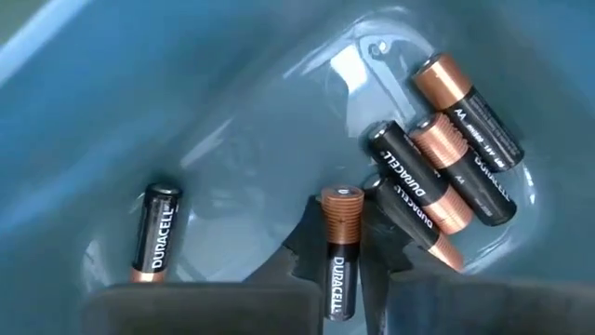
Which thing is bigger actually, the copper-topped battery seen at [341, 196] or the dark Duracell battery seen at [444, 85]? dark Duracell battery
Looking at the picture, what's the actual width of the copper-topped battery seen at [341, 196] in cm? 1.1
What's the grasp width for the dark Duracell battery seen at [444, 85] in cm? 1.3
Next, the distance between the dark Duracell battery seen at [444, 85] and the copper-topped battery seen at [341, 196]. (in cm) 5.2
